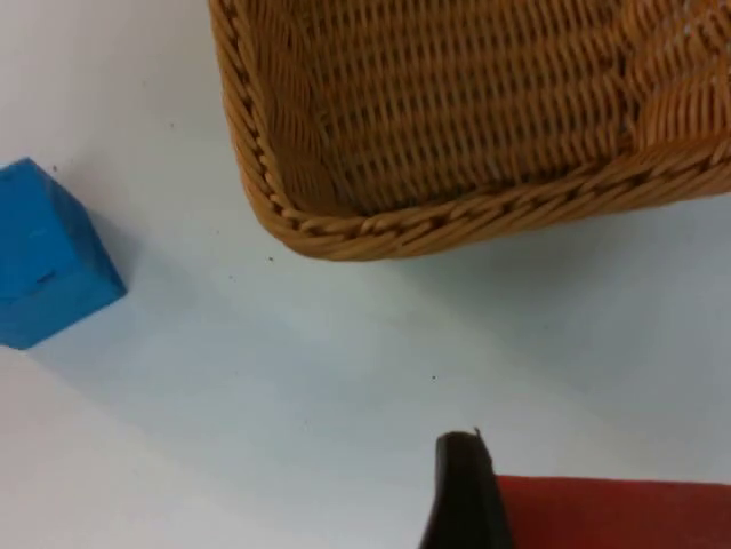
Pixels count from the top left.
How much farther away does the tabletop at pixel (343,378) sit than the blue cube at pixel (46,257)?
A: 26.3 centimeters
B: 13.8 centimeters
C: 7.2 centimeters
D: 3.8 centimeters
D
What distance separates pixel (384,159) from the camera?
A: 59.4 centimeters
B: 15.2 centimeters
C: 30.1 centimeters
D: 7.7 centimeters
C
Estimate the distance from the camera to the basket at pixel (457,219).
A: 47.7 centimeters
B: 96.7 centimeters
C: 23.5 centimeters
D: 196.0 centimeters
C
